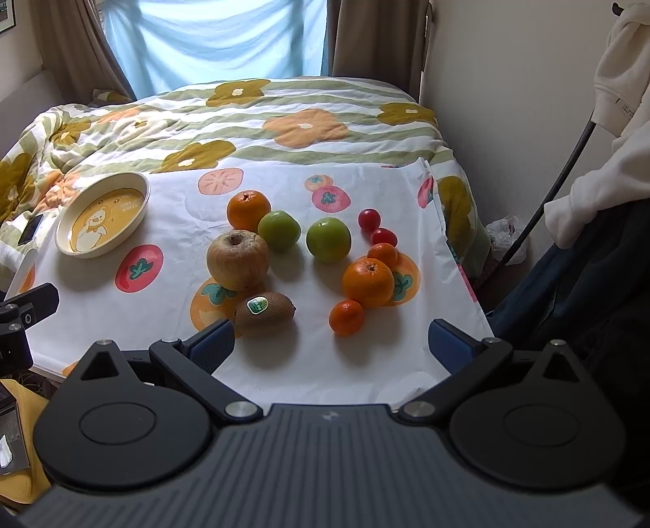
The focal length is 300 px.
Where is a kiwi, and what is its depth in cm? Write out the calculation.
Position in the image: (265, 312)
Edge pixels: (258, 294), (269, 332)
Span in pixels = sqrt((269 - 258)**2 + (332 - 294)**2) = 40 px
Physical span ~ 4.0 cm
Depth = focal length * physical span / span in pixels = 300 * 4.0 / 40 = 30.0 cm
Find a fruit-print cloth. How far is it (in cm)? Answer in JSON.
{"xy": [301, 364], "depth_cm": 29.2}
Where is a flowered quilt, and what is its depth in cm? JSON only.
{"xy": [315, 120], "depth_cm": 98.5}
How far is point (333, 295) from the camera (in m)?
0.35
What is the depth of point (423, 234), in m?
0.40
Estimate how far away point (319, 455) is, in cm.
4.4
